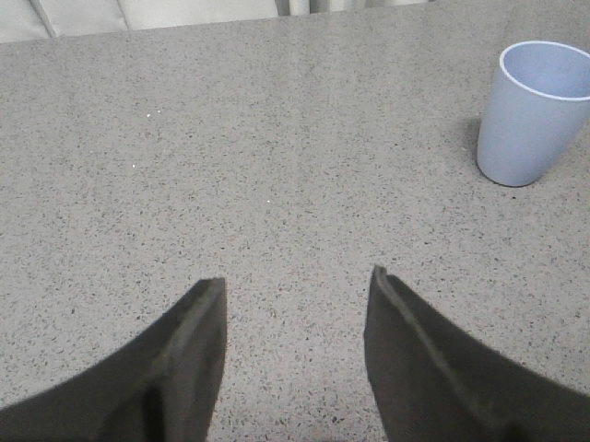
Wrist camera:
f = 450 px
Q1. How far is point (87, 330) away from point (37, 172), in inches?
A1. 7.1 inches

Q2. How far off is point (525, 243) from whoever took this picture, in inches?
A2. 14.3 inches

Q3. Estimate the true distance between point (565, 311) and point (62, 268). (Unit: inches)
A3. 14.8 inches

